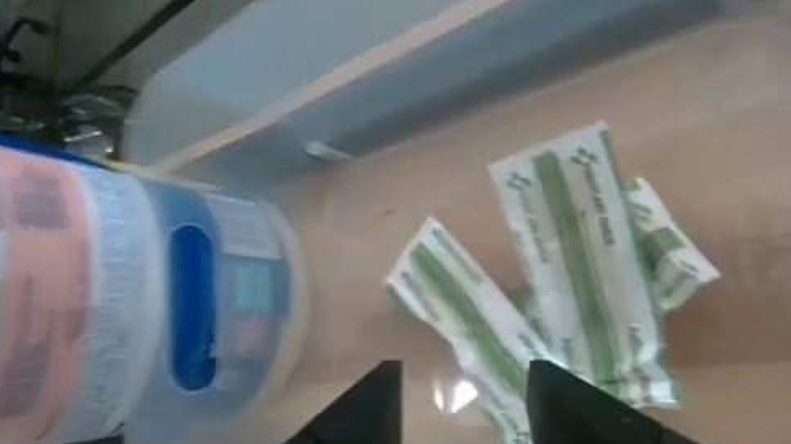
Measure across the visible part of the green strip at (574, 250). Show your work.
Physical span ≈ 6.8 cm
Opposite edges: (548, 152), (609, 382)
Apparent span = sqrt((609 - 548)^2 + (382 - 152)^2) = 238 px
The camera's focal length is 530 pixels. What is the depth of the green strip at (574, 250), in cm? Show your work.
Distance = focal length * physical span / apparent span = 530 * 6.8 / 238 = 15.1 cm
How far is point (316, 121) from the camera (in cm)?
19.8
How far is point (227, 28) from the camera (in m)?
0.149
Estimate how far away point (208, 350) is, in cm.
18.8
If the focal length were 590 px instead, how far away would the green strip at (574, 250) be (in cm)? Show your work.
Distance = focal length * physical span / apparent span = 590 * 6.8 / 238 = 16.9 cm
